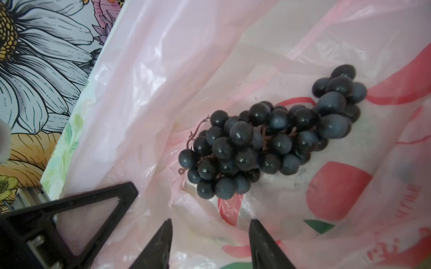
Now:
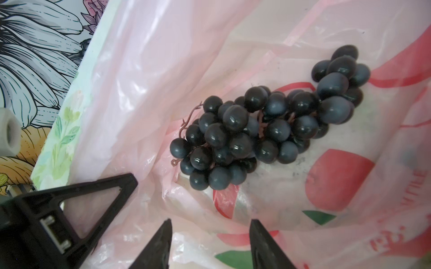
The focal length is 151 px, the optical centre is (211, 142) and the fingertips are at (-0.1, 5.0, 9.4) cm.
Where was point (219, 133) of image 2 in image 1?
[225, 146]
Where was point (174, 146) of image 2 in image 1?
[183, 157]
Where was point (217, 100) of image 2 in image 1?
[223, 114]
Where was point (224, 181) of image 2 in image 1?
[230, 191]
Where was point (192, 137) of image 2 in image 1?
[199, 149]
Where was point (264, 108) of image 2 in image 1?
[267, 122]
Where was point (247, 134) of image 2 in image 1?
[252, 147]
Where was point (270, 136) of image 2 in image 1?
[273, 149]
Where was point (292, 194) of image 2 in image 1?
[294, 203]
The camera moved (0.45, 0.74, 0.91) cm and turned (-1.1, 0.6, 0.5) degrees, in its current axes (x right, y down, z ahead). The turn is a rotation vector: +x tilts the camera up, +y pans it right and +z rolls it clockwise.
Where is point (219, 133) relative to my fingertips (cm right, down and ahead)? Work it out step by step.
Same point in image 1: (225, 146)
Lens distortion: small, but non-square pixels can throw off triangulation
Depth by eye ~ 11.3 cm
Right of the camera = (x - centre x) * depth / focal length = (219 - 211) * 11.3 / 151 = 0.6 cm
Down from the camera = (y - centre y) * depth / focal length = (133 - 142) * 11.3 / 151 = -0.7 cm
Offset = (right, down, depth) - fingertips = (0.6, -0.7, 11.3) - (-0.1, 5.0, 9.4) = (0.7, -5.7, 1.9) cm
Between the fingers? no
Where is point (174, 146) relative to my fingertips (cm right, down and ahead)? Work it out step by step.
Same point in image 1: (183, 157)
Lens distortion: small
With the camera's turn undone = (183, 157) rotated by (1.1, -0.6, -0.5) degrees = (182, 154)
Shift in x = 182 - 174 = 8 px, too small to triangulate
Depth by eye ~ 13.2 cm
Right of the camera = (x - centre x) * depth / focal length = (174 - 211) * 13.2 / 151 = -3.2 cm
Down from the camera = (y - centre y) * depth / focal length = (146 - 142) * 13.2 / 151 = 0.3 cm
Offset = (right, down, depth) - fingertips = (-3.2, 0.3, 13.2) - (-0.1, 5.0, 9.4) = (-3.1, -4.7, 3.8) cm
Between the fingers? no
